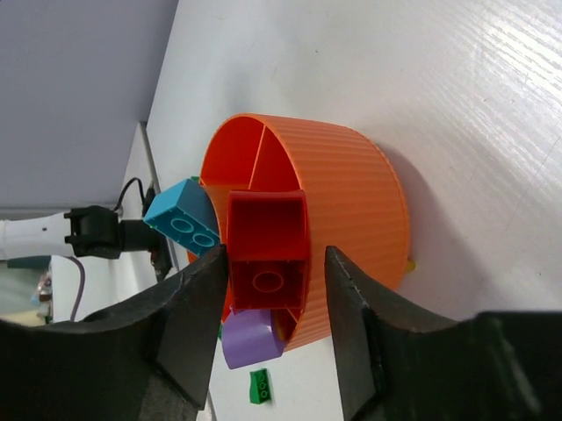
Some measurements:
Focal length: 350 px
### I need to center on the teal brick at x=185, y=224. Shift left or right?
left

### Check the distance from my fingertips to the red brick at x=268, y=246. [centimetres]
0.7

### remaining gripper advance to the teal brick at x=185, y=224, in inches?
1.5

